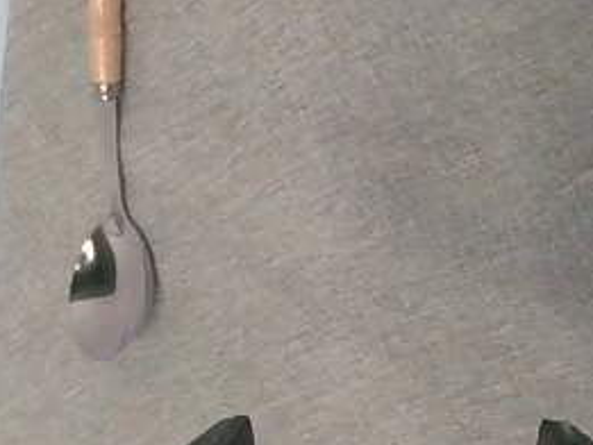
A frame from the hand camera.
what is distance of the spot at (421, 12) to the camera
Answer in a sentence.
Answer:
From where the picture was taken, the spot at (421, 12) is about 25.1 cm away.
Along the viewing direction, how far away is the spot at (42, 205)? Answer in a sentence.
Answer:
From where the picture was taken, the spot at (42, 205) is about 34.6 cm away.
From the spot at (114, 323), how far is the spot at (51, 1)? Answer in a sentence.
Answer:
The spot at (51, 1) lies at a distance from the spot at (114, 323) of about 11.3 cm.
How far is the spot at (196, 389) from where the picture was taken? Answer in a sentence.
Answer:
The spot at (196, 389) appears at a camera distance of 32.1 cm.
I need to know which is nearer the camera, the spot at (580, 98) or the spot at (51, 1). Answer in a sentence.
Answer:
Of the spot at (580, 98) and the spot at (51, 1), the shallower in depth is the spot at (580, 98).
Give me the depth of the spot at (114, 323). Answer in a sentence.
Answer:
Looking through the camera, the spot at (114, 323) is about 32.2 cm away.
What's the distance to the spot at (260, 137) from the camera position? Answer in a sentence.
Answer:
The image puts the spot at (260, 137) at a depth of 28.7 cm.
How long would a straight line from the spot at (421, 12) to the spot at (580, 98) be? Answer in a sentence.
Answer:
The spot at (580, 98) lies at a distance from the spot at (421, 12) of about 5.1 cm.
